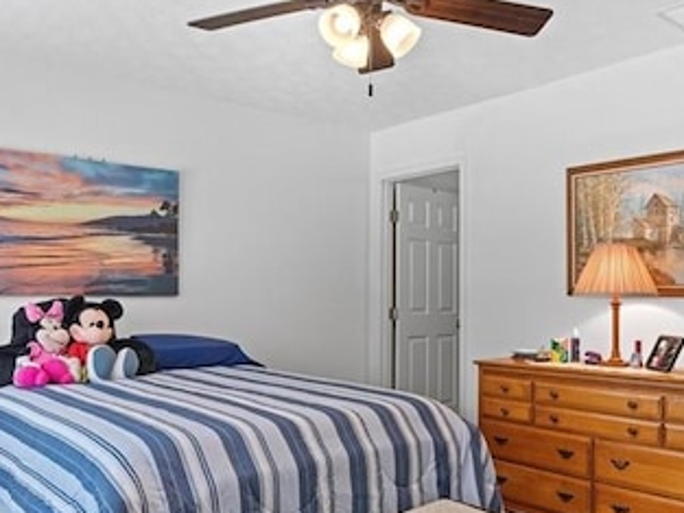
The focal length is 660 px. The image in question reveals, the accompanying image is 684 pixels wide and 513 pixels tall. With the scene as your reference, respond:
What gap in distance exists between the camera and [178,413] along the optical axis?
7.76ft

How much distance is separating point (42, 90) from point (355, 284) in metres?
2.48

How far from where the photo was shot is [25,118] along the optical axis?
382 cm

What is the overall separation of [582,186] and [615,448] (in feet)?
5.00

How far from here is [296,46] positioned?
352 cm

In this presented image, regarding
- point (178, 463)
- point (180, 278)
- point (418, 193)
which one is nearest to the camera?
point (178, 463)

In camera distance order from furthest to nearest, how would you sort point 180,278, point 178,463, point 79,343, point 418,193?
1. point 418,193
2. point 180,278
3. point 79,343
4. point 178,463

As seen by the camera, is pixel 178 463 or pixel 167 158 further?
pixel 167 158

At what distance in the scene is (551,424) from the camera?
10.5 ft

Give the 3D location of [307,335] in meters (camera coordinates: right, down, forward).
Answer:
(-0.24, 0.59, 4.92)

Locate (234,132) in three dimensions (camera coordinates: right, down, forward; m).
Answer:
(-0.70, -0.83, 4.61)

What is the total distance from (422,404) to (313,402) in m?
0.43

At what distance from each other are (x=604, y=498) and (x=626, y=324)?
0.99 metres

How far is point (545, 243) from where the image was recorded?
3.96m

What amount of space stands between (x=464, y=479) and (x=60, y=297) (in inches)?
98.7

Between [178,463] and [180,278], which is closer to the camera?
[178,463]

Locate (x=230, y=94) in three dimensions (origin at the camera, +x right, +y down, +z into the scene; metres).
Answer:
(-0.70, -1.03, 4.41)

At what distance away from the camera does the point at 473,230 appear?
4370mm

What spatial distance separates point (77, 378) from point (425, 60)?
2.42 meters

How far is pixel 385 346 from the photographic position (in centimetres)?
518

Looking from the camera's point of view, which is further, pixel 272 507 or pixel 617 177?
pixel 617 177

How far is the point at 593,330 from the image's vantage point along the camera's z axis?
12.0 ft

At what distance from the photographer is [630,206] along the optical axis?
3492 millimetres
